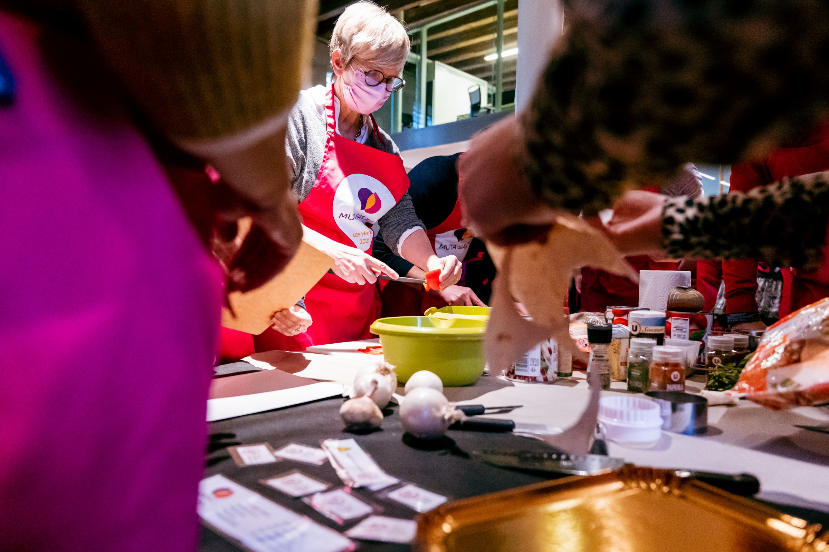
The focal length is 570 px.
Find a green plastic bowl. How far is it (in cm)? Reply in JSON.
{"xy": [433, 347], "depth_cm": 96.5}
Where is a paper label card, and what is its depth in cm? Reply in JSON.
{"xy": [355, 465], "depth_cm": 65.2}
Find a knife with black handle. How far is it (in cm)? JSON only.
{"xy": [607, 465], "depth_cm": 64.9}
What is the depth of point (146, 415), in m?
0.375
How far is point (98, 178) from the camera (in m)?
0.375
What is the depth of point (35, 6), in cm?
38.3
